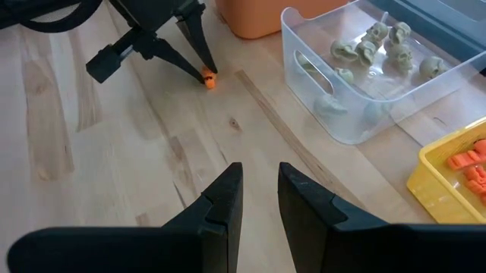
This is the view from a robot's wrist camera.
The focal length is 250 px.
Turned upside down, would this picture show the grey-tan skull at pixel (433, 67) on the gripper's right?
no
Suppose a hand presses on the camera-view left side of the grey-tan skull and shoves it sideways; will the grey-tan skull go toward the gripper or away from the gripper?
away from the gripper
